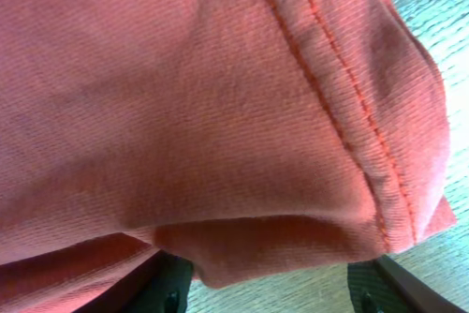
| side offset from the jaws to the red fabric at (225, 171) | left by 1 cm |
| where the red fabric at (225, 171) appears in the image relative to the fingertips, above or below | above |
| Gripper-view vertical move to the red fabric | up |
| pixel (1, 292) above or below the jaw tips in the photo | below |
